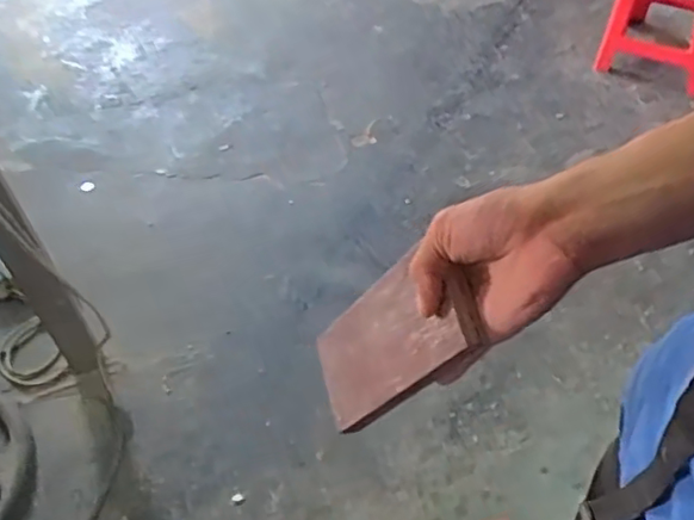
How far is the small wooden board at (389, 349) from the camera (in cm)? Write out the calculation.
Edges: (326, 390), (465, 278)
Real size ≈ 12.8 cm
Size in the image = √((465 − 326)² + (390 − 278)²) = 179 px
Focal length ≈ 700 px
Distance from the camera = focal length × real size / size in the image = 700 × 12.8 / 179 = 50.1 cm
